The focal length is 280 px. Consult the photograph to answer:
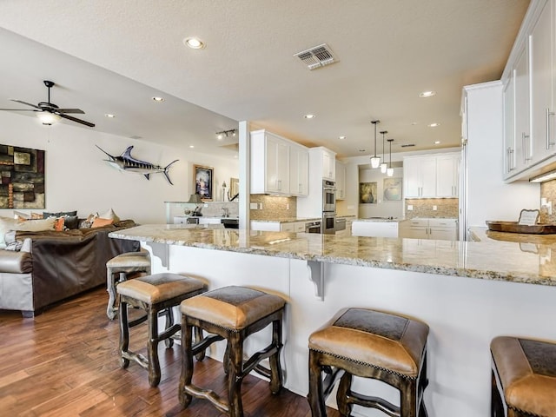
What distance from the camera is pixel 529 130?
1.86 m

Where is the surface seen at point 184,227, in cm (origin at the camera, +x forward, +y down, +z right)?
(273, 18, -91)

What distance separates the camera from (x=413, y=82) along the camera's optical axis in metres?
2.98

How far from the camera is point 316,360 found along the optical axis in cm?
112

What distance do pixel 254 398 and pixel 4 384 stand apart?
163 cm

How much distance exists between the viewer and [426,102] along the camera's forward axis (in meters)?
3.54

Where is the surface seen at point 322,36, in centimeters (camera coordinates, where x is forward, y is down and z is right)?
(217, -133, 35)

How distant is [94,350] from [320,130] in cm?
428

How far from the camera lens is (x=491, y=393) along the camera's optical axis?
1180 mm

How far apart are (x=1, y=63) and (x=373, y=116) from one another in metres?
4.59

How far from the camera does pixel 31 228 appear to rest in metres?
3.50

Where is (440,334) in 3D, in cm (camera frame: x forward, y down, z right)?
(128, 58, 74)

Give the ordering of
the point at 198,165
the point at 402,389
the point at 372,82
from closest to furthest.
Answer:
the point at 402,389 < the point at 372,82 < the point at 198,165

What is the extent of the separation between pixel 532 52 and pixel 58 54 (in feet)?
13.3

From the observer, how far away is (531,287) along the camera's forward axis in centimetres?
111

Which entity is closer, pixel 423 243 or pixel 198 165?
pixel 423 243

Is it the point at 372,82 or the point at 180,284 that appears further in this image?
the point at 372,82

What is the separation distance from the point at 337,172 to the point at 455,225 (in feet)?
9.35

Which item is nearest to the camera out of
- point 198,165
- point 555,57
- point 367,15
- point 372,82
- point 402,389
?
point 402,389

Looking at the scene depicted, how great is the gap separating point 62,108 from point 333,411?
18.1 ft

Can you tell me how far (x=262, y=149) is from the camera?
4383mm

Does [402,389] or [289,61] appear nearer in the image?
[402,389]

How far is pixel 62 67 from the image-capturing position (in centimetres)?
313
